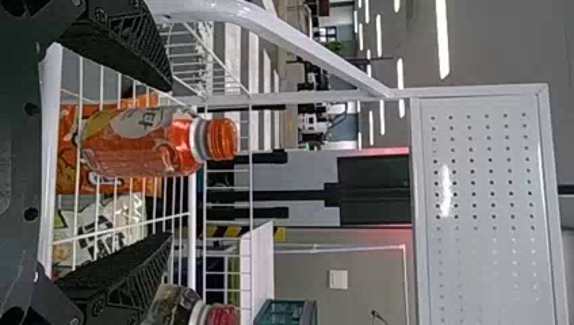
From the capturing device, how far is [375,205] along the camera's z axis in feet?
4.455

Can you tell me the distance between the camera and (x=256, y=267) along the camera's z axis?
128.2cm

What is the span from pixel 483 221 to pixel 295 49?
35.4cm

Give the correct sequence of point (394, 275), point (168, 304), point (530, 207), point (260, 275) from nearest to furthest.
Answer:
point (168, 304) < point (530, 207) < point (260, 275) < point (394, 275)

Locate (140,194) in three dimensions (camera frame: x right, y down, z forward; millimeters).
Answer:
(-254, 57, 503)

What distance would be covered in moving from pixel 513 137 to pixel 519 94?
0.210 ft

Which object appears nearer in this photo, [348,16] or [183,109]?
[183,109]

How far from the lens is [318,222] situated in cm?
205.6

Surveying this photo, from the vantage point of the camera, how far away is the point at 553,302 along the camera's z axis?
0.393 meters

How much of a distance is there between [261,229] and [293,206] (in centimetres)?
71.9

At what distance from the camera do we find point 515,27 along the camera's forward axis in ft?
8.129

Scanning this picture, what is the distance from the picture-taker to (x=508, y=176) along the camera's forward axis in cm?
40.9

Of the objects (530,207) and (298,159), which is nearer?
(530,207)

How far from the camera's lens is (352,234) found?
200.9 cm

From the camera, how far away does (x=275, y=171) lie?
214.2 cm

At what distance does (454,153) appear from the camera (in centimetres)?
42.0

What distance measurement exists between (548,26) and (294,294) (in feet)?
8.933

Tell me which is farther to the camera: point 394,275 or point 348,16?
point 348,16

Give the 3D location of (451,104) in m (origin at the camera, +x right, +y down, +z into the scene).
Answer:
(0.240, -0.083, 0.426)

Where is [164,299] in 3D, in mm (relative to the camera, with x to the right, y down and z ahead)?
(-103, 116, 244)

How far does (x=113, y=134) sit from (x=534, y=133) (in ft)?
1.717

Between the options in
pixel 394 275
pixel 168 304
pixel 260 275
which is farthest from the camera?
pixel 394 275

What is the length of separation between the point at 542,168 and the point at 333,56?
34.1 cm
